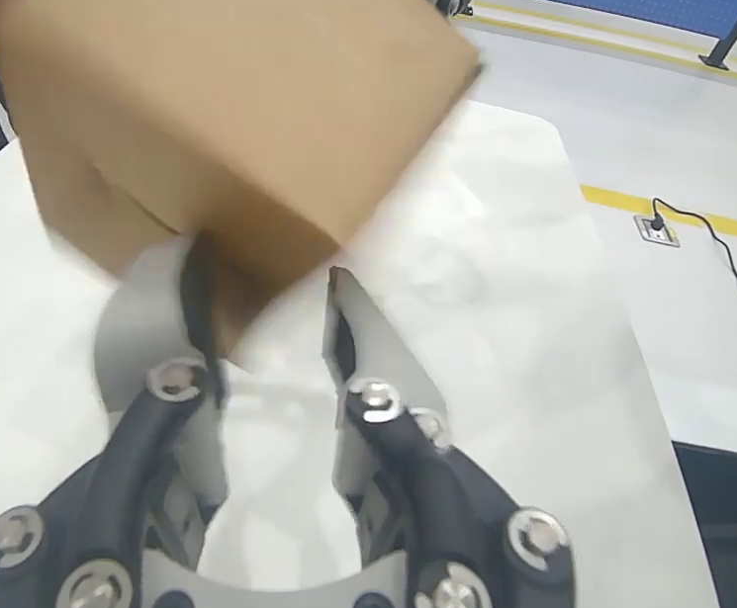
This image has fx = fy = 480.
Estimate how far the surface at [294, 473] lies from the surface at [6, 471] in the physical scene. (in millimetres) Just about 161 millimetres.
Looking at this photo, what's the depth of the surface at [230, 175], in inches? It's 3.8 inches away.
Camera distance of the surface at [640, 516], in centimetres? About 32.8 centimetres.
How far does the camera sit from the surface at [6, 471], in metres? The depth is 0.228 metres.
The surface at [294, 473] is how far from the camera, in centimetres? Roughly 28.0 centimetres.
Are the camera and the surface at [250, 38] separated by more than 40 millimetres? yes
